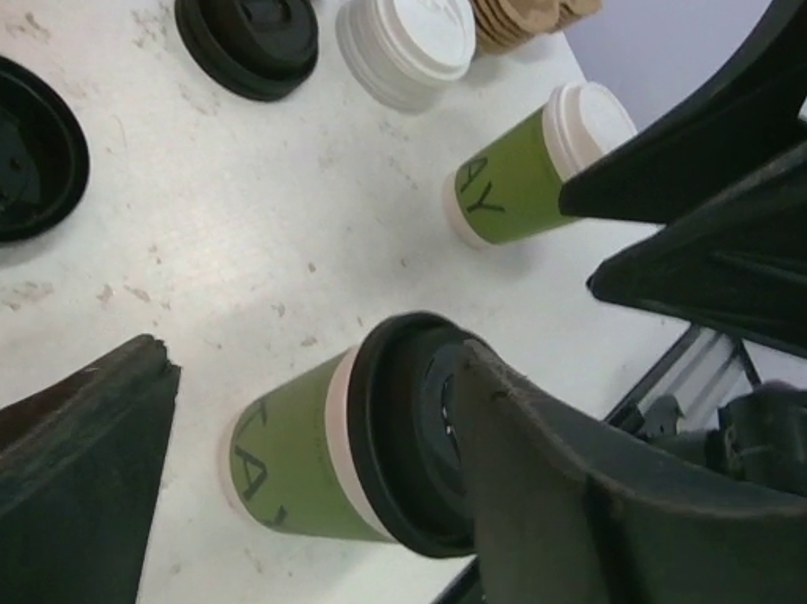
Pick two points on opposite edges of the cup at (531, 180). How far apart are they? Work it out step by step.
Real size ~ 13.4 cm
Opposite edges: (462, 236), (624, 107)
Size in the image = sqrt((624 - 462)**2 + (236 - 107)**2) = 207 px
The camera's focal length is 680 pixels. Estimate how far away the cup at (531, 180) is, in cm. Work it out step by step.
Depth = focal length * real size / size in the image = 680 * 13.4 / 207 = 44.0 cm
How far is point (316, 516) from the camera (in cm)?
26.0
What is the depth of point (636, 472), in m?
0.076
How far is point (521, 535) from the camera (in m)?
0.087
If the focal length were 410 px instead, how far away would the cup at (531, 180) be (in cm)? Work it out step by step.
Depth = focal length * real size / size in the image = 410 * 13.4 / 207 = 26.5 cm
